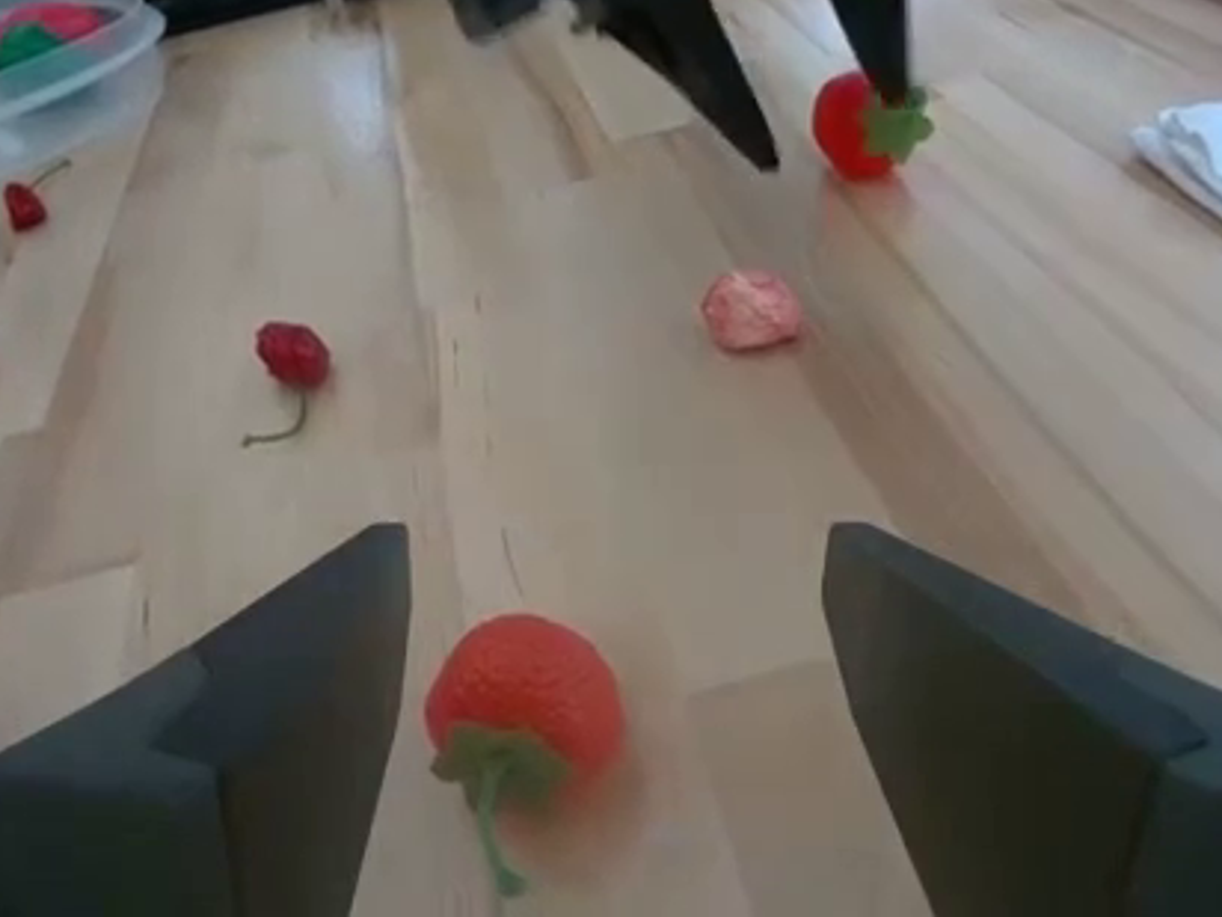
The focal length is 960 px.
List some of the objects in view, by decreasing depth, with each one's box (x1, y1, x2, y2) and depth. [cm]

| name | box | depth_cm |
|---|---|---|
| red strawberry | [3, 184, 47, 231] | 46.3 |
| pink flower bud | [700, 270, 804, 353] | 29.3 |
| red strawberry | [424, 614, 626, 896] | 18.6 |

